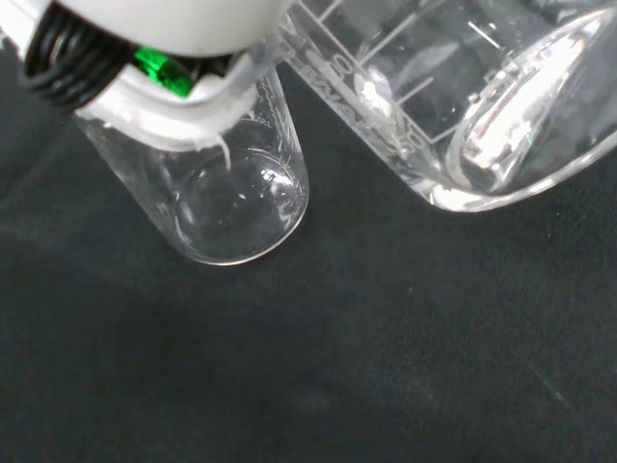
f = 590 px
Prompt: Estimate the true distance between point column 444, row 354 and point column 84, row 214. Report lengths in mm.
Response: 164 millimetres.

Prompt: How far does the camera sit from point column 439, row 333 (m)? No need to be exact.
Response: 0.20 metres.

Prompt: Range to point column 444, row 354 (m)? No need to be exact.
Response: 0.20 metres.

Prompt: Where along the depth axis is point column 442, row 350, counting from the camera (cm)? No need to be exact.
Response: 20 centimetres.

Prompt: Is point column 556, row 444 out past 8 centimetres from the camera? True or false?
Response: True.

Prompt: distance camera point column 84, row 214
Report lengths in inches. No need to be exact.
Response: 10 inches.

